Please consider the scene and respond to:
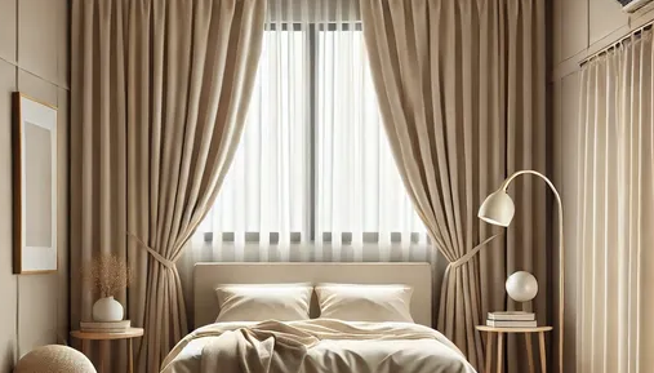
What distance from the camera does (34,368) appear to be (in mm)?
5663

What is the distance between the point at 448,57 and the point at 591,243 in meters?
1.70

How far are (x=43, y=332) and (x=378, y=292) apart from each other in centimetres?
222

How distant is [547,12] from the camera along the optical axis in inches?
286

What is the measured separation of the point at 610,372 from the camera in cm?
594

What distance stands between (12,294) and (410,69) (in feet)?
10.3

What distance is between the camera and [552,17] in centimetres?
717

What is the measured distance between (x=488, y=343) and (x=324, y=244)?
1352 mm

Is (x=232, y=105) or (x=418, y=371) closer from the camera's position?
(x=418, y=371)

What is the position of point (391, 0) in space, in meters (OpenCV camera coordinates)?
(0.46, -1.31, 7.10)

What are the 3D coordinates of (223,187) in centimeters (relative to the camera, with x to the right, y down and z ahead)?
(-74, 1, 714)

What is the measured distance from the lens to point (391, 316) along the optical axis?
255 inches

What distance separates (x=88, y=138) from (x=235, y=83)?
111 centimetres

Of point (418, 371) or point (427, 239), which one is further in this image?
point (427, 239)

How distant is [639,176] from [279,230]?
2.68 meters

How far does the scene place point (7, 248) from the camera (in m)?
5.71

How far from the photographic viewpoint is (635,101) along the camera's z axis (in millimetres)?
5493

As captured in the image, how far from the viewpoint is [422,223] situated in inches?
281

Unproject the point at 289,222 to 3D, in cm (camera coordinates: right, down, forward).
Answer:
(-27, 26, 714)

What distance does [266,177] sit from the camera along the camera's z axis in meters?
7.15
